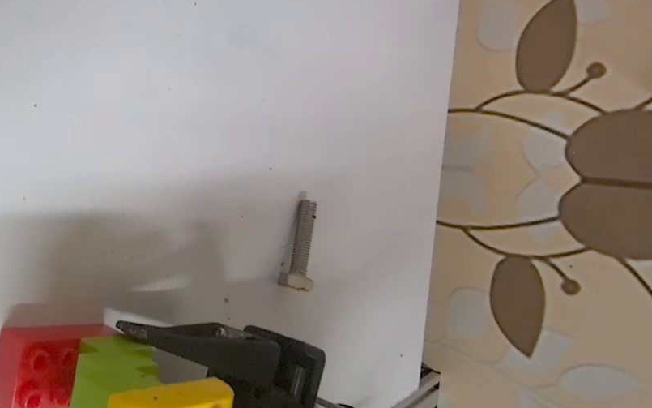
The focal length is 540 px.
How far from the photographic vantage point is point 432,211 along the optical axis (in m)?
0.70

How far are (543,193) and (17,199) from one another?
0.66 meters

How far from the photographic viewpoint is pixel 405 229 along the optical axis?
2.086ft

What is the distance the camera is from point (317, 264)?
473 millimetres

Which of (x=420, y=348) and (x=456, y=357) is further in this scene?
(x=456, y=357)

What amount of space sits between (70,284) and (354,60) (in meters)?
0.32

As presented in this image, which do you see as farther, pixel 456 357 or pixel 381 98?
pixel 456 357

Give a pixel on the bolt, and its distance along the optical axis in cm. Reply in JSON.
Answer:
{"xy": [301, 244], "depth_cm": 42.4}

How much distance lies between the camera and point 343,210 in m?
0.50

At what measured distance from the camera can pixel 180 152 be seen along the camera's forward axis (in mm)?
306

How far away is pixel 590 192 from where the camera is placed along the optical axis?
0.74 meters

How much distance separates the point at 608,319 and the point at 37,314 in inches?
25.96

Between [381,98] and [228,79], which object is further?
[381,98]

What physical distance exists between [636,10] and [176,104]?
595 mm

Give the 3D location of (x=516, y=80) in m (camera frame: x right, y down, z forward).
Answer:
(0.215, -0.144, 0.767)

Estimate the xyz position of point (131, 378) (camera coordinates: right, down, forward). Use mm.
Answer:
(-77, 66, 209)

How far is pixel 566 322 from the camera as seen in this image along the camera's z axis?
2.466 feet

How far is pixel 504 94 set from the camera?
2.535ft
